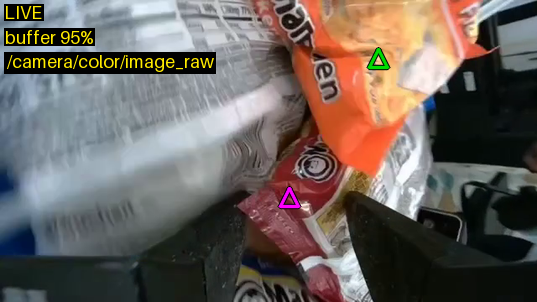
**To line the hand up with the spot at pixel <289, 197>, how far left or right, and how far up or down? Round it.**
Left: 0 cm / up: 1 cm

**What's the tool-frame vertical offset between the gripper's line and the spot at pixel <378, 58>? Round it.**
Up: 5 cm

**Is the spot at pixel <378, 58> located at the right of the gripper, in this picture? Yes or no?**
Yes

